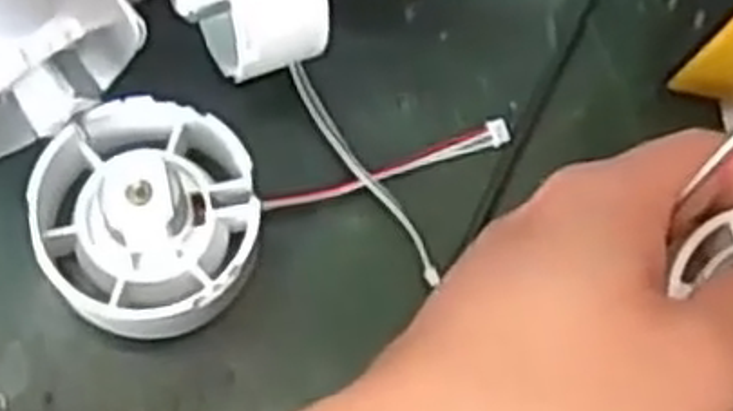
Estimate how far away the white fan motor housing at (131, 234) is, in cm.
29.5
